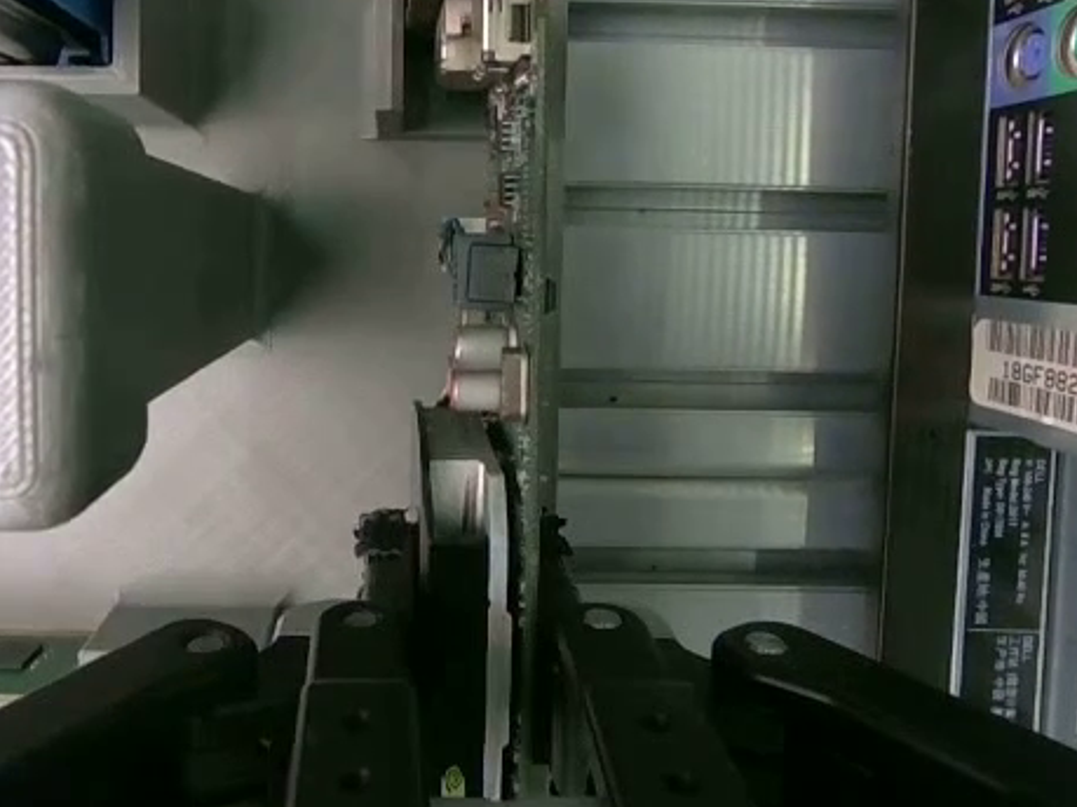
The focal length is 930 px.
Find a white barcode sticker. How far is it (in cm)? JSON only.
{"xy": [1047, 374], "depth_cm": 16.5}
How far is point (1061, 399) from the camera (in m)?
0.16
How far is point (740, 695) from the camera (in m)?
0.10
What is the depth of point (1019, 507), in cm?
18.7
